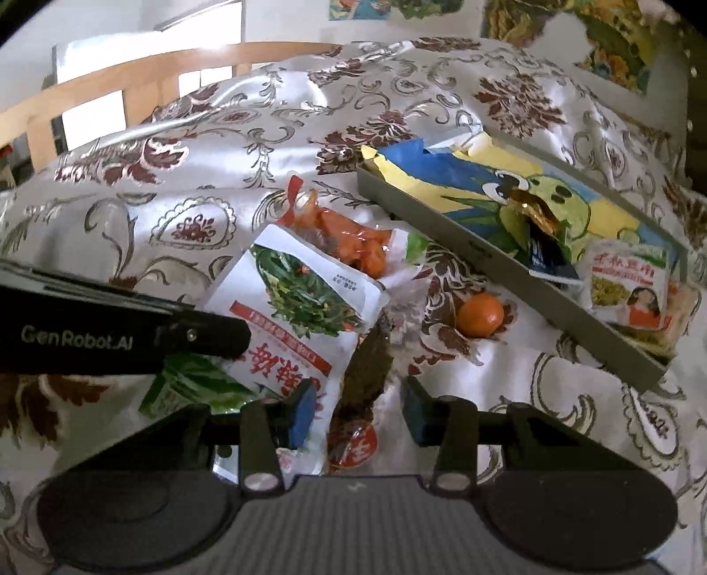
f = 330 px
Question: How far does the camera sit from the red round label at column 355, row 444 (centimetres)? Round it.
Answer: The camera is 14 centimeters from the red round label at column 355, row 444.

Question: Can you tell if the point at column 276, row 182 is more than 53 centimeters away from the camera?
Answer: no

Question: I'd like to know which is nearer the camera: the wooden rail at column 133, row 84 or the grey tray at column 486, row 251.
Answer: The grey tray is in front.

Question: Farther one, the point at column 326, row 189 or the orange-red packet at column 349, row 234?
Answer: My answer is the point at column 326, row 189.

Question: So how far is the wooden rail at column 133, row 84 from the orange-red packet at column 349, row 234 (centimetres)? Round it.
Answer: They're about 51 centimeters apart.

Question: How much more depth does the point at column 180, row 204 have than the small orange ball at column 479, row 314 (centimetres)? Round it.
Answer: Around 4 centimeters deeper.

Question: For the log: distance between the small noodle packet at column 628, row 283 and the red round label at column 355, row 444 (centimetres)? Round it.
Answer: Estimated: 26 centimeters.

